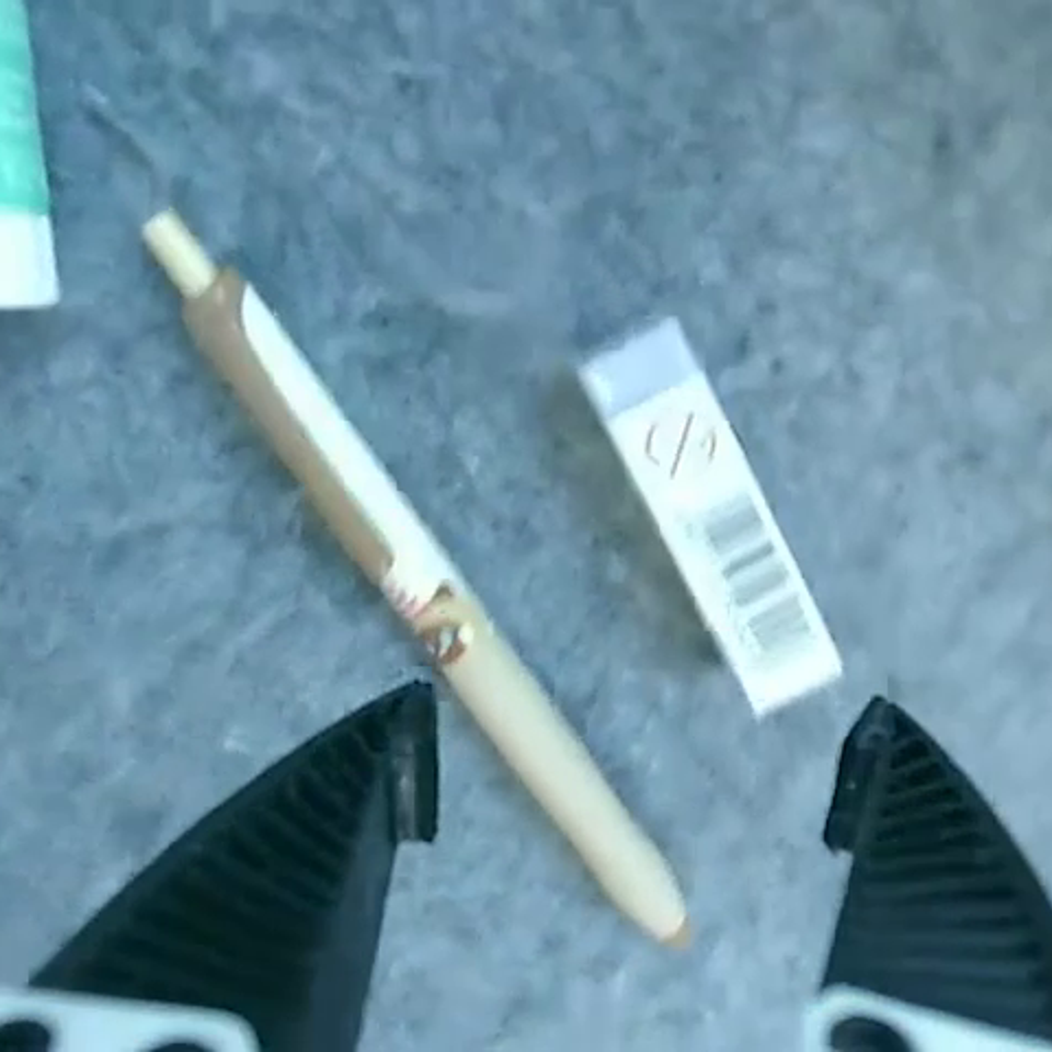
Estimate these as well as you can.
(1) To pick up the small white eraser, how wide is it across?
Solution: About 0.6 inches.
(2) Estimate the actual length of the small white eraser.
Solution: Around 2.4 inches long.
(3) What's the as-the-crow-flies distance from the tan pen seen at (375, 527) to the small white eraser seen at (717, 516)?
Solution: Around 2.0 inches, point to point.
